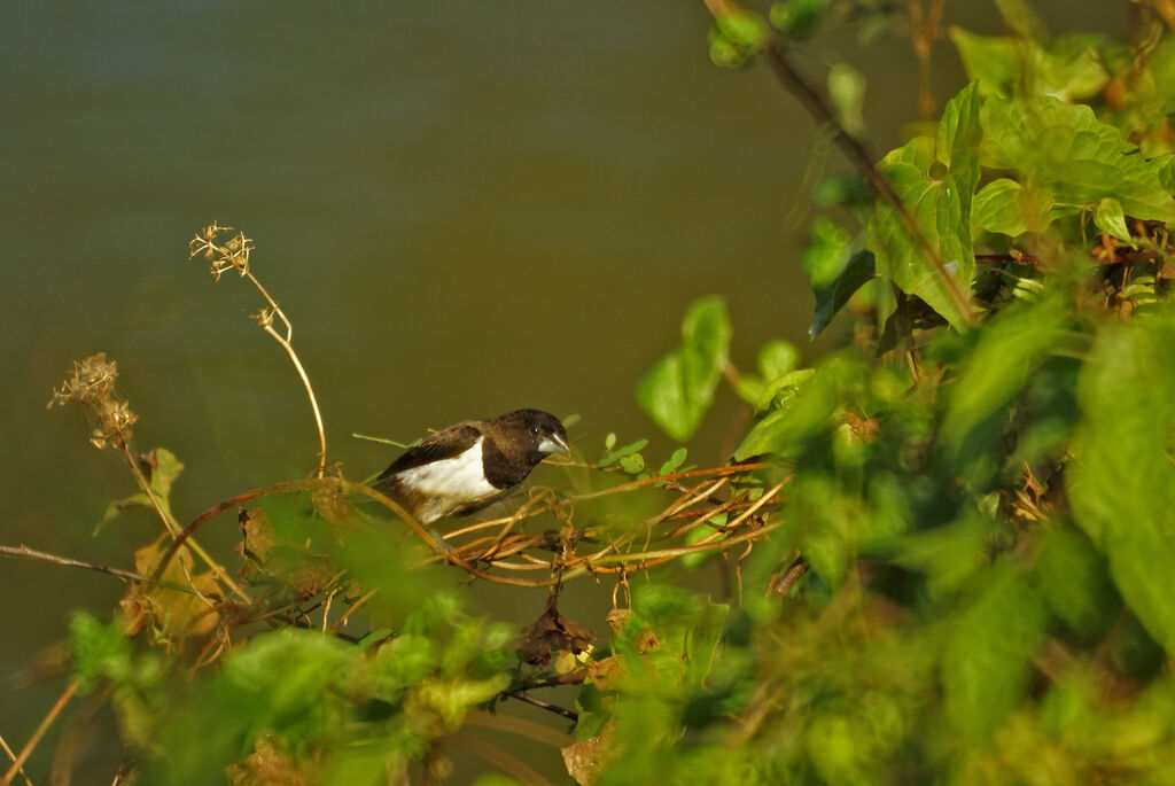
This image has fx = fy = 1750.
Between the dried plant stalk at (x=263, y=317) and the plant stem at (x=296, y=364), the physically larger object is the dried plant stalk.
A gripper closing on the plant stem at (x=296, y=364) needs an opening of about 4 mm.
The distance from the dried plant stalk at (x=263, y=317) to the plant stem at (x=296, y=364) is 39 mm.
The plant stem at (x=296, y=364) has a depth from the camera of 875 mm.
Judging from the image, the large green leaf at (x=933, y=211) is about 96 mm long.
